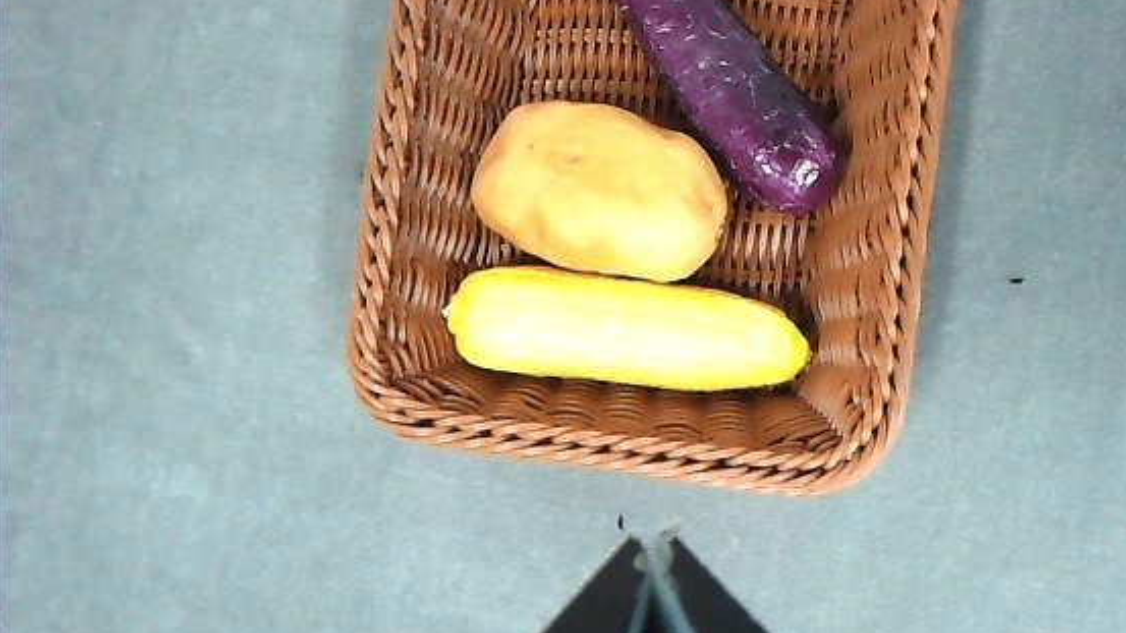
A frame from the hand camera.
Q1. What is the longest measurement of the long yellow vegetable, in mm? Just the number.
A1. 133

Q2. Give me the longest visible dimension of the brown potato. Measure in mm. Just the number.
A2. 88

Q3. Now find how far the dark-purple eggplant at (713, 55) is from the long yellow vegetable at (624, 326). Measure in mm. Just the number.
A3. 103

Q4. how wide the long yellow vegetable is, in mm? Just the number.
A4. 37

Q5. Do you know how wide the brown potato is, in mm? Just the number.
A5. 56

